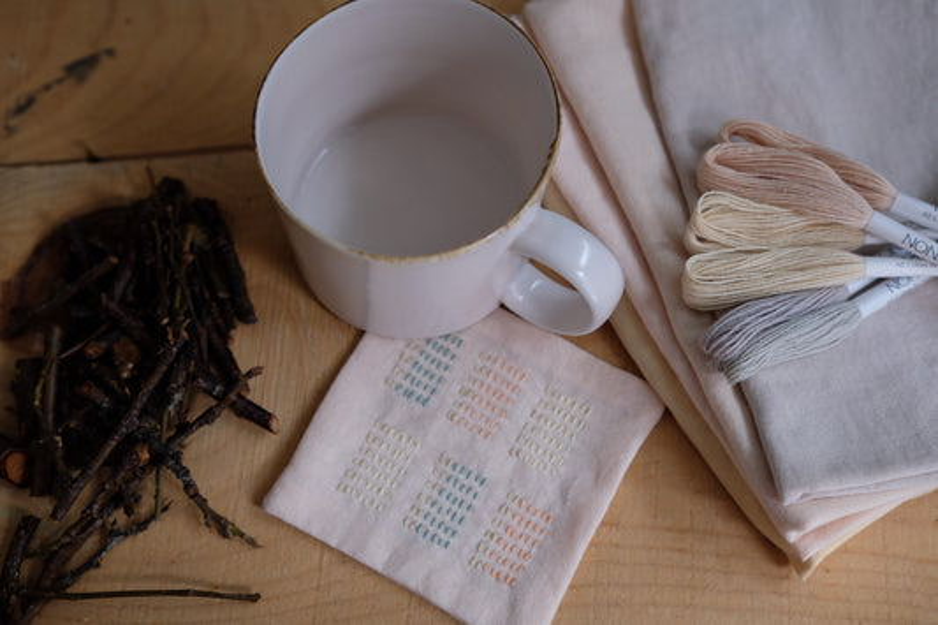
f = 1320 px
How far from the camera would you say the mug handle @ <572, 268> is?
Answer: 37.3 centimeters
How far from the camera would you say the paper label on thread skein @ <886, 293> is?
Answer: 39.7 centimeters
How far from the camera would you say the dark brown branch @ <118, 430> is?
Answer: 39.3 centimeters
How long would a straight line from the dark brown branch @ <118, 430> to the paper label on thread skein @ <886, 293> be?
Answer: 23.4 centimeters
